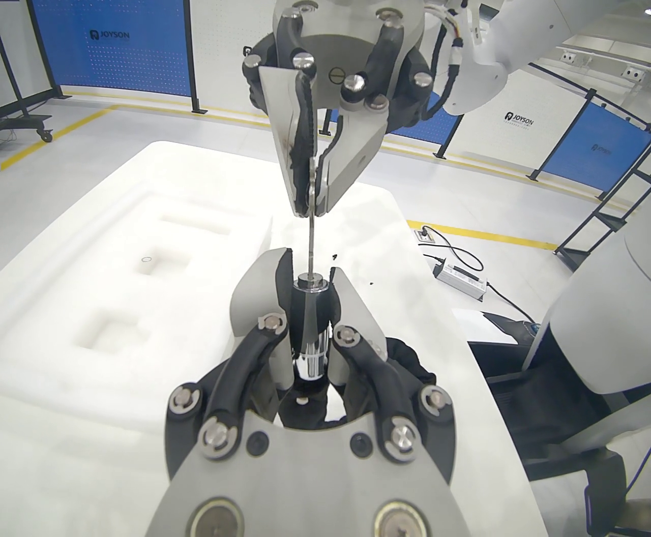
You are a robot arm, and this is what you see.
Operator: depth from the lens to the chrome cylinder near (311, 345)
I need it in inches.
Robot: 4.4 in
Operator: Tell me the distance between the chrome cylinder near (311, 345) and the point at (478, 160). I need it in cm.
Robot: 391.6 cm
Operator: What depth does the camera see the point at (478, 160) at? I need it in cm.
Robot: 302.2 cm
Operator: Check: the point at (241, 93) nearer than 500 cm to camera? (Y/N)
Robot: Y
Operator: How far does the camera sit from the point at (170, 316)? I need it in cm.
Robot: 22.9 cm
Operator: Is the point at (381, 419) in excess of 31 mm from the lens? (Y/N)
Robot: Y
